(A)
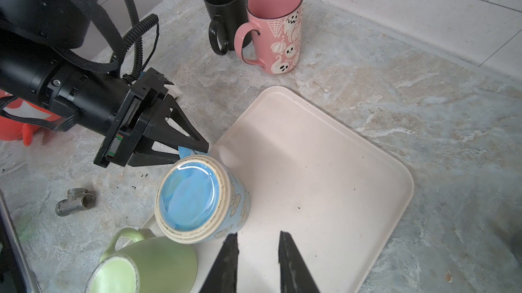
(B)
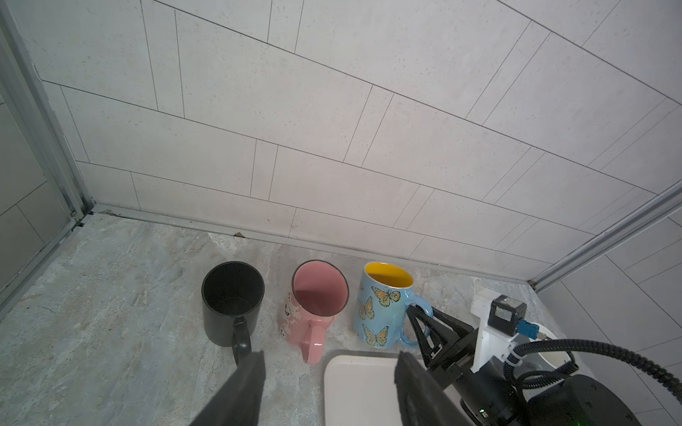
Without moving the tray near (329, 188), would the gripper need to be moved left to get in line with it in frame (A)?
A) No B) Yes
A)
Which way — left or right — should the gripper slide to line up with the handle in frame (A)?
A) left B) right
A)
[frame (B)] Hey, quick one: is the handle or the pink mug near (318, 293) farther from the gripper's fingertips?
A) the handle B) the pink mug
B)
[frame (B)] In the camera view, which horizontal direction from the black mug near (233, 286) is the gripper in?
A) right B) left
A)
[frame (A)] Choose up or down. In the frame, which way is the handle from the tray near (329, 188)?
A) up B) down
A)
